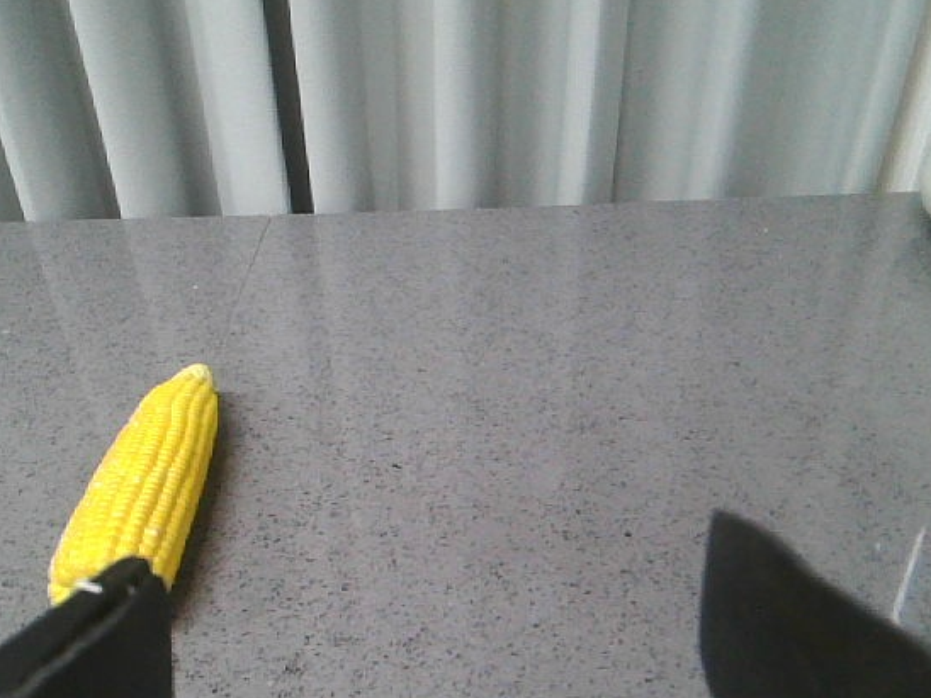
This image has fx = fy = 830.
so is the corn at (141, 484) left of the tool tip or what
yep
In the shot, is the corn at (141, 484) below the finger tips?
Nope.
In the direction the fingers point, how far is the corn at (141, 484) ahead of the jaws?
Something like 236 millimeters.
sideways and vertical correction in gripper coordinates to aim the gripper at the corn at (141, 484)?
Move 131 millimeters to the left and 104 millimeters down.
